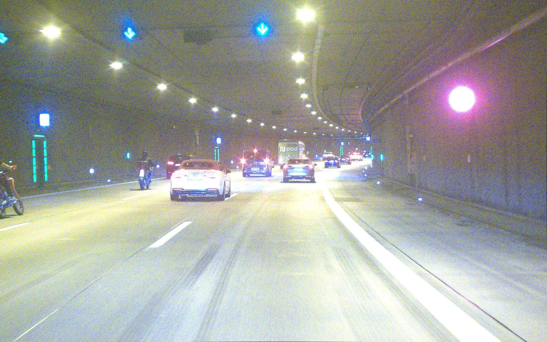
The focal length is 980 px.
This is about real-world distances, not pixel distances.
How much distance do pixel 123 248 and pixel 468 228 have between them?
8.28m

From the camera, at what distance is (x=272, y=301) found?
10.2 m

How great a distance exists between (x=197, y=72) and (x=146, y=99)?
1822 cm

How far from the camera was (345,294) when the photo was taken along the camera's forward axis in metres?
10.8

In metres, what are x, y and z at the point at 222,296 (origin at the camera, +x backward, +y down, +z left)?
(-10.46, 1.38, 0.53)

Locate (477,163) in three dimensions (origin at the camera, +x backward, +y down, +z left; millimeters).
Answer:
(-27451, -122, -5794)

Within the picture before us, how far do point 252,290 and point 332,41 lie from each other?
21.2 m

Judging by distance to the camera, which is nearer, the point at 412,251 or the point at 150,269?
the point at 150,269

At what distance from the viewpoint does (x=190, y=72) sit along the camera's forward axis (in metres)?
41.5

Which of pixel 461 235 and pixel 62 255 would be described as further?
pixel 461 235

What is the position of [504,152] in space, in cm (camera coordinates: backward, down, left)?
(-2381, -36, -568)

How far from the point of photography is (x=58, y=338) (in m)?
8.04

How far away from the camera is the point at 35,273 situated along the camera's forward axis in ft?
40.4

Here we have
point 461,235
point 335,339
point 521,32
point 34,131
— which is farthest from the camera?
point 34,131

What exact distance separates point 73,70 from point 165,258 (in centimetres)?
2614

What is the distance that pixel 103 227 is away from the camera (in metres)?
19.8

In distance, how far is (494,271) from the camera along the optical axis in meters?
13.1

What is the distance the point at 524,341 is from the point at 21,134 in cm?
3296

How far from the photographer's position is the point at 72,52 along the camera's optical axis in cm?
3241

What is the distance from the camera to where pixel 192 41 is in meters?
30.3

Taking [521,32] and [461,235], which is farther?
[521,32]

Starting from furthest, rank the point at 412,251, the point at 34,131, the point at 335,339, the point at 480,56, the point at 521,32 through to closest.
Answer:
the point at 34,131 > the point at 480,56 > the point at 521,32 > the point at 412,251 > the point at 335,339

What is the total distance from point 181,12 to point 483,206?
966 centimetres
